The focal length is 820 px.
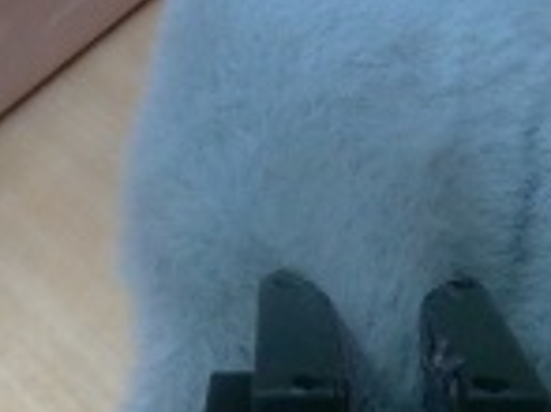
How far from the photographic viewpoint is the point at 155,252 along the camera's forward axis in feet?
0.40

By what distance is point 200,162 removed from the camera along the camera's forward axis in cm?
13.0

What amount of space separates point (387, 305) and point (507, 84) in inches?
1.69

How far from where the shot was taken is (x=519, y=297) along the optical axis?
0.340ft

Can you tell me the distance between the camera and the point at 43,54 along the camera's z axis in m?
0.19

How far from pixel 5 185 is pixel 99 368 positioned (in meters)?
0.05

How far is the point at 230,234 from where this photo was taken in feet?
0.40

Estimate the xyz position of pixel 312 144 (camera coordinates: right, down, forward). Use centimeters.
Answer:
(0.5, -0.9, 12.0)

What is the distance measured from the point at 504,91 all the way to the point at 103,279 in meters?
0.08

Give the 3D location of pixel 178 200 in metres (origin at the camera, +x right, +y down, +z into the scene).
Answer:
(-0.015, -0.001, 0.128)

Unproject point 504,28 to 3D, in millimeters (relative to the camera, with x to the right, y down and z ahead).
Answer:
(37, -28, 134)

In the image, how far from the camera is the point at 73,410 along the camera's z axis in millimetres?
145

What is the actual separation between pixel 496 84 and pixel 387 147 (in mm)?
21

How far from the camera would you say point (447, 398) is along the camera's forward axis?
7.9cm

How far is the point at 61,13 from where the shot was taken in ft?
0.60

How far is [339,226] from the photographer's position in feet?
0.37
